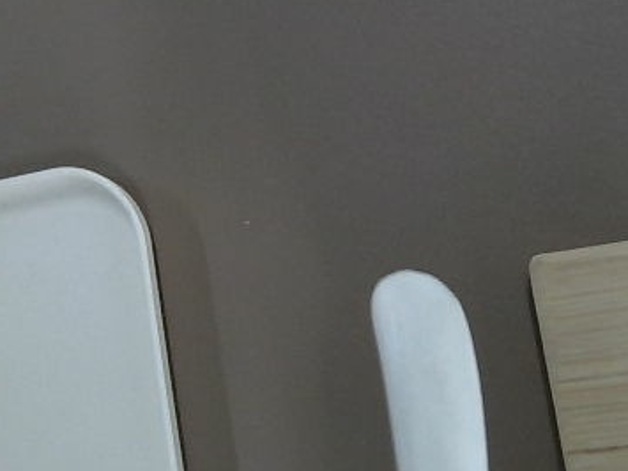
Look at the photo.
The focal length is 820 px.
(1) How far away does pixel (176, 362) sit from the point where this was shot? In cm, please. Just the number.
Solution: 32.7
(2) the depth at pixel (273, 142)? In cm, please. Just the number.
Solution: 31.3
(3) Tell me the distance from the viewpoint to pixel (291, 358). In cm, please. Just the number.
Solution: 31.3
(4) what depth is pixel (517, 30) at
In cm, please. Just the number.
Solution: 28.4
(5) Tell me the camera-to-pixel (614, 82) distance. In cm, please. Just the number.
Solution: 27.5
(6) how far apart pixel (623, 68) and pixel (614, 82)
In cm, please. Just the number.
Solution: 0.6
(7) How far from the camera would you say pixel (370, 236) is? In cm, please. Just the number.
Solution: 30.3
